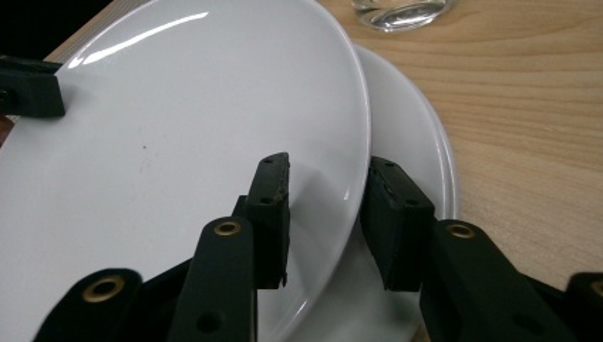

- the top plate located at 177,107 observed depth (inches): 7
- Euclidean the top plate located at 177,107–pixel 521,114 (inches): 7
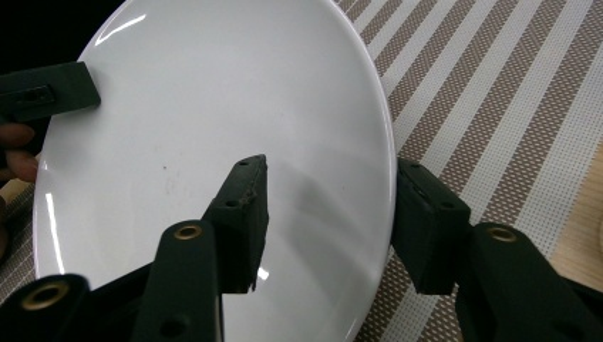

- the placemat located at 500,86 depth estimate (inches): 6
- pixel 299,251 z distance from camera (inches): 4
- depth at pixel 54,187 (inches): 7
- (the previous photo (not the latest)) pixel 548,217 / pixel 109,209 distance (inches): 8
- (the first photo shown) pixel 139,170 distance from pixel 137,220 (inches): 1
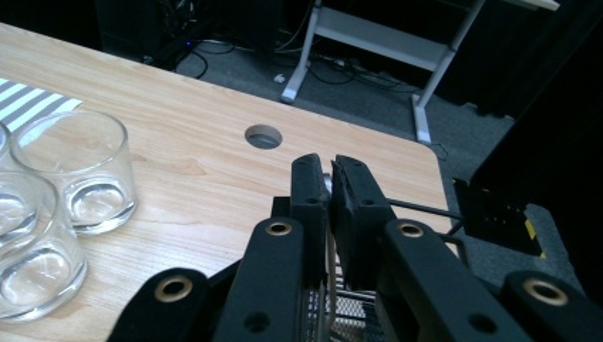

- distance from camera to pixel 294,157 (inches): 15
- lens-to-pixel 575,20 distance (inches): 61
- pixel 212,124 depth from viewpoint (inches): 16
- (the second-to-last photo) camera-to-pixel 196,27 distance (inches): 6
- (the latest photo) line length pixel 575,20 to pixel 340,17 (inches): 46
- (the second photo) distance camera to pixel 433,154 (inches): 6
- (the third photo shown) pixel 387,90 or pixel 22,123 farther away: pixel 387,90
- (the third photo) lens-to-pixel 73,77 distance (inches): 16
